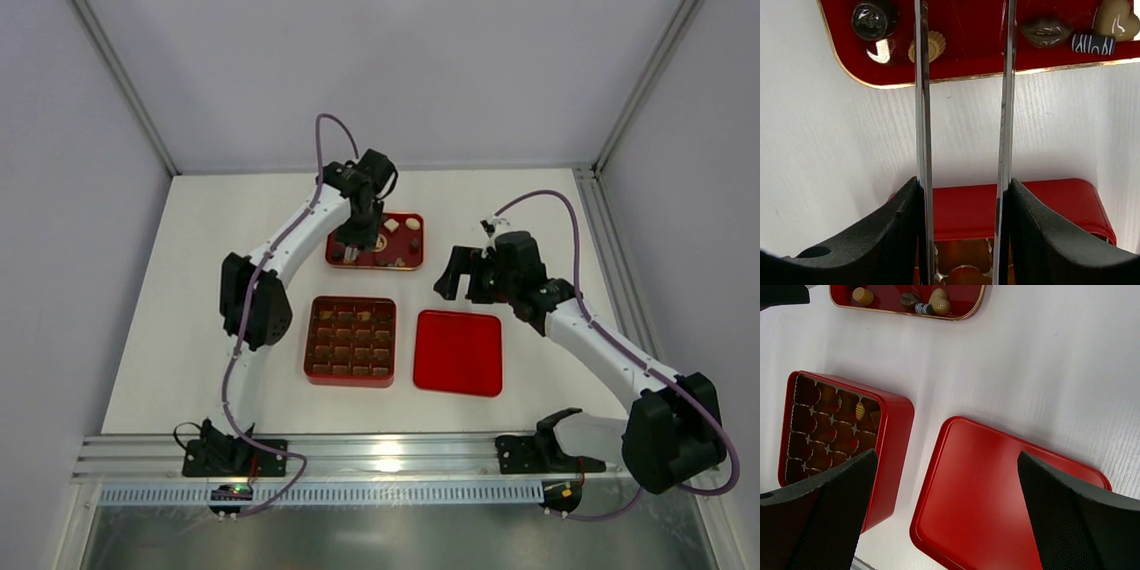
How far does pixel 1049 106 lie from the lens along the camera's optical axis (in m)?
0.247

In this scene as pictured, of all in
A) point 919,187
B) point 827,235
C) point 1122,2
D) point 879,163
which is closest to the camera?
point 919,187

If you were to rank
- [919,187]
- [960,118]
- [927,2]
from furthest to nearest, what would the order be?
1. [960,118]
2. [927,2]
3. [919,187]

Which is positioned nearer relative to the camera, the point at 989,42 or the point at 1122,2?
the point at 1122,2

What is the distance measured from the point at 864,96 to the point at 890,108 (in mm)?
21

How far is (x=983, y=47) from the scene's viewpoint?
23.1 centimetres

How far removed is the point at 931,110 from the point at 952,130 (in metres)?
0.023

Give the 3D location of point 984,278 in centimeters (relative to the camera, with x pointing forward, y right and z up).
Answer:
(28.2, 2.8, -11.2)

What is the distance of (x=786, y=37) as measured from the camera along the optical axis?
9.72 inches

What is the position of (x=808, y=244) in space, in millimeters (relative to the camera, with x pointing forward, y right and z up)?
(347, -139, -100)

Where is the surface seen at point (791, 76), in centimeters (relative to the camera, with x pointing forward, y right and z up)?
(26.1, -11.6, 4.9)

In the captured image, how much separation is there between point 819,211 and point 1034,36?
0.243 meters

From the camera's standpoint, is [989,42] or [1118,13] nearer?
[1118,13]

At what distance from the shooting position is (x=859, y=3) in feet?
0.696

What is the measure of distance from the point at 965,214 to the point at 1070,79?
0.123m

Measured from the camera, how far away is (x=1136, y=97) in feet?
0.773

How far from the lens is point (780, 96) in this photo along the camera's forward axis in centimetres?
27.0

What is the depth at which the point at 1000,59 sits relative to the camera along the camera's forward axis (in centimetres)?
22.8

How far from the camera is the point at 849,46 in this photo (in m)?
0.232

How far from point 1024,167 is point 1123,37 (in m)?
0.119

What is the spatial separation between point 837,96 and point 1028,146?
15.0 cm

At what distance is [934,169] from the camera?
286 millimetres
